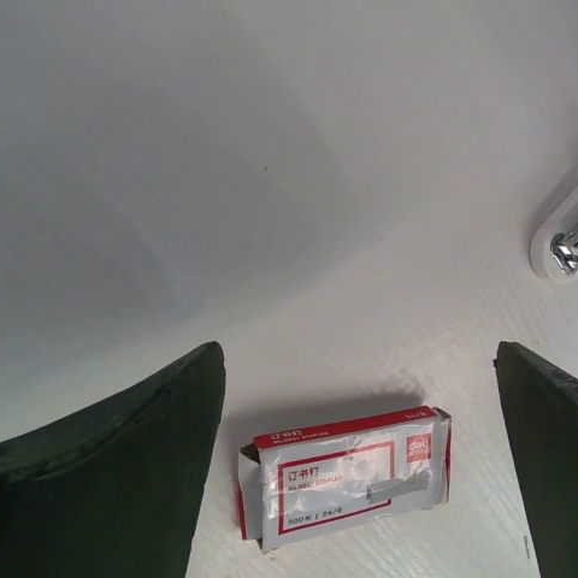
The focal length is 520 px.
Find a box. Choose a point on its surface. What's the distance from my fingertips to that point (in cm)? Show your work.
Where the fingertips would meet: pixel (360, 353), depth ≈ 14.9 cm
Box: pixel (336, 475), depth ≈ 17.7 cm
Forward = object depth - fingertip depth = 17.7 - 14.9 = 2.8 cm
Right of the fingertips ≈ -0.9 cm
Down from the fingertips ≈ 4.5 cm
Total distance = √(forward² + right² + down²) = √(2.8² + (-0.9)² + 4.5²) = 5.4 cm
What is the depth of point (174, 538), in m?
0.108
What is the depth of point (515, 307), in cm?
21.8
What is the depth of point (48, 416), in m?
0.152
